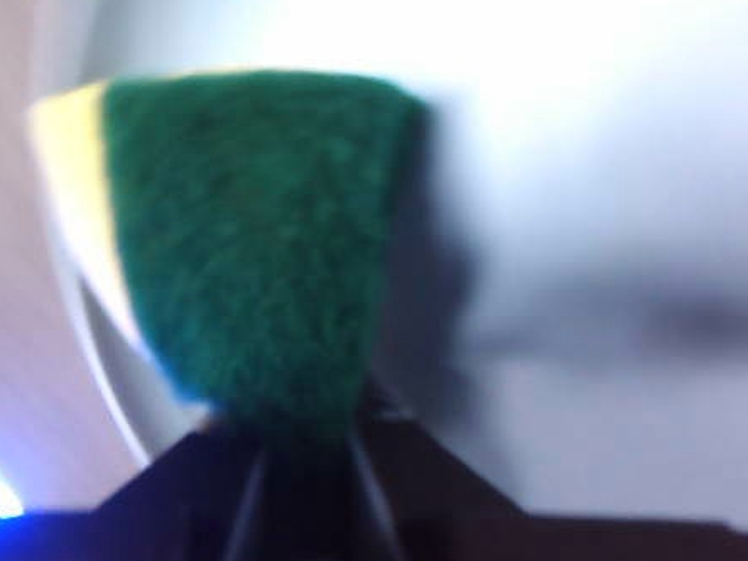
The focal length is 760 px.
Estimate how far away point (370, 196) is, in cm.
11.3
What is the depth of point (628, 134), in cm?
17.7
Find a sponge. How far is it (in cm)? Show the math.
Location: (225, 200)
Endpoints: (170, 379), (235, 73)
Size in pixels = sqrt((235 - 170)^2 + (379 - 73)^2) = 313 px
Real size: about 4.7 cm
Distance from the camera = focal length * real size / size in pixels = 760 * 4.7 / 313 = 11.4 cm
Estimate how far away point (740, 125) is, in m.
0.17
